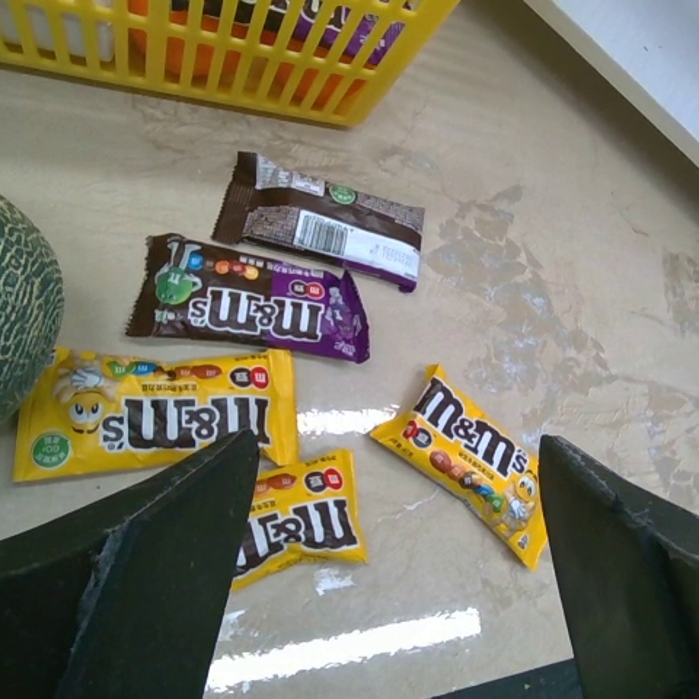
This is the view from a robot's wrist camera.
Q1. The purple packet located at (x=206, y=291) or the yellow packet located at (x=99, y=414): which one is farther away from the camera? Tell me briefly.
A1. The purple packet.

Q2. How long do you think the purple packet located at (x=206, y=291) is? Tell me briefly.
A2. About 0.120 m, I think.

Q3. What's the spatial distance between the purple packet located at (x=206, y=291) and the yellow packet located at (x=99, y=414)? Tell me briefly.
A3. ~0.082 m

